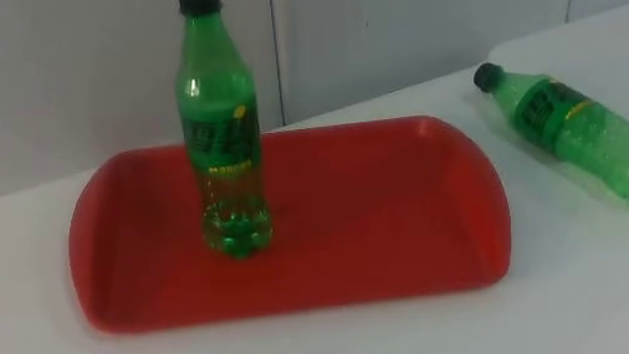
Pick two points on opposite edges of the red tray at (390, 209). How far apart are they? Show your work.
Actual size ≈ 38.1 cm
Opposite edges: (70, 250), (503, 193)
Apparent size = sqrt((503 - 70)^2 + (250 - 193)^2) = 437 px
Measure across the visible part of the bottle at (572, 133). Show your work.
Actual size ≈ 6.2 cm
Opposite edges: (559, 158), (591, 99)
Apparent size = sqrt((591 - 559)^2 + (158 - 99)^2) = 67 px
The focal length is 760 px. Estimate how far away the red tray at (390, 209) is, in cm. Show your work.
Depth = focal length * actual size / apparent size = 760 * 38.1 / 437 = 66.3 cm
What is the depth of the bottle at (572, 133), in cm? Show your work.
Depth = focal length * actual size / apparent size = 760 * 6.2 / 67 = 70.3 cm
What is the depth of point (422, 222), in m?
0.69
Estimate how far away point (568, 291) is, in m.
0.62
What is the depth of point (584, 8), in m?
0.99
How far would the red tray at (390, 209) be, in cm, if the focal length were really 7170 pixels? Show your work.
Depth = focal length * actual size / apparent size = 7170 * 38.1 / 437 = 625.1 cm
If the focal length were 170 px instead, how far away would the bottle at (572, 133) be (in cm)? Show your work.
Depth = focal length * actual size / apparent size = 170 * 6.2 / 67 = 15.7 cm
